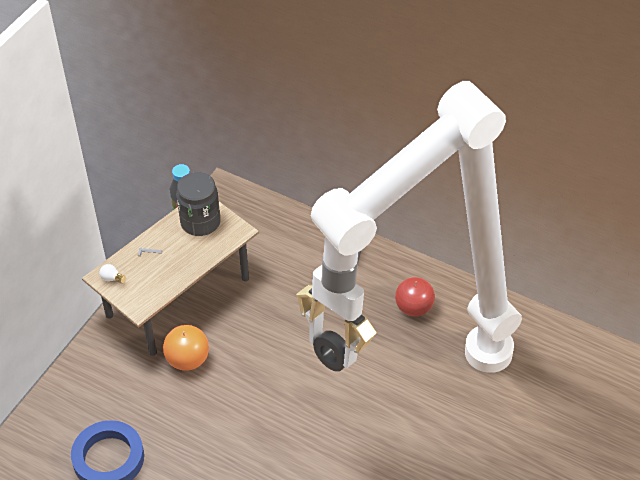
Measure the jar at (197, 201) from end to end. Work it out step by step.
Real size ≈ 11.1 cm
Edge pixels: (194, 172), (201, 235)
Size in the image = √((201 − 194)² + (235 − 172)²) = 63 px
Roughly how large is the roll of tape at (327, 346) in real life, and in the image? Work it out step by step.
Real size ≈ 5.3 cm
Edge pixels: (318, 336), (343, 362)
Size in the image = √((343 − 318)² + (362 − 336)²) = 36 px
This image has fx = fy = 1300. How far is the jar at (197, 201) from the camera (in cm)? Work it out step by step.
Distance = focal length × real size / size in the image = 1300 × 11.1 / 63 = 229.0 cm
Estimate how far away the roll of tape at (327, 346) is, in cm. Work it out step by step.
Distance = focal length × real size / size in the image = 1300 × 5.3 / 36 = 191.4 cm
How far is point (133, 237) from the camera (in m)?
3.202
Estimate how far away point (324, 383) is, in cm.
217.5
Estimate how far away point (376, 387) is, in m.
2.169
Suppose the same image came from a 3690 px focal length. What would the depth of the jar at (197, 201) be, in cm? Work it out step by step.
Distance = focal length × real size / size in the image = 3690 × 11.1 / 63 = 650.1 cm
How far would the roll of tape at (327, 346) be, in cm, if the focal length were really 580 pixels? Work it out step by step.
Distance = focal length × real size / size in the image = 580 × 5.3 / 36 = 85.4 cm
